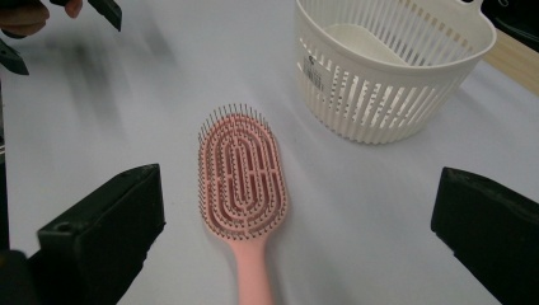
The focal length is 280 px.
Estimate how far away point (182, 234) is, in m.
0.226
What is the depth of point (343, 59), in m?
0.192
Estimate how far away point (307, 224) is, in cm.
22.6
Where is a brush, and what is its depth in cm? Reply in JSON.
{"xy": [243, 182], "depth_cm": 23.6}
